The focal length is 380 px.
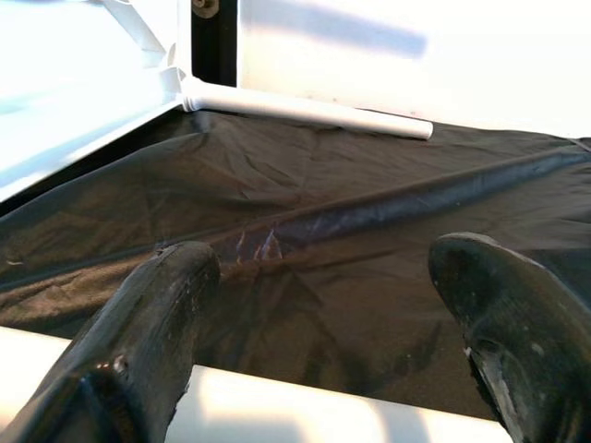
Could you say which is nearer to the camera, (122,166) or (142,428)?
(142,428)

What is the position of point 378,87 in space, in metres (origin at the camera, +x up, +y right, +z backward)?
(0.234, 0.154, -0.686)

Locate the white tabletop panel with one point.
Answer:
[84,83]

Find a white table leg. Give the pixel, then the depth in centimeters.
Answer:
(305, 110), 54.9 centimeters

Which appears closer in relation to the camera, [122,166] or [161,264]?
[161,264]

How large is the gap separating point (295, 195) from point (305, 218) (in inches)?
1.70

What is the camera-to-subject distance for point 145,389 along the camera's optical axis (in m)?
0.062

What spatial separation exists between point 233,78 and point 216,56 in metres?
0.049

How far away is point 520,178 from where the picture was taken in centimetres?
43.7

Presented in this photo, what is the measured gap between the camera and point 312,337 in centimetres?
19.5

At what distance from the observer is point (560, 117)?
0.671 m

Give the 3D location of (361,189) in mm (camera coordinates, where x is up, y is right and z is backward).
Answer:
(23, 65, -364)

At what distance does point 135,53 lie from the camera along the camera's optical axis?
16.30 inches

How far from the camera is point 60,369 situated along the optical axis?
5.8 centimetres

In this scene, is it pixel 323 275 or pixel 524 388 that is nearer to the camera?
pixel 524 388

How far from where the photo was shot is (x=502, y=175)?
1.418ft

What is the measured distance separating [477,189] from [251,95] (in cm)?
34.2

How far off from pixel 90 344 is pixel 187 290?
0.070 feet

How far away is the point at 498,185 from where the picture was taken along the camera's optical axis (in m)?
0.409
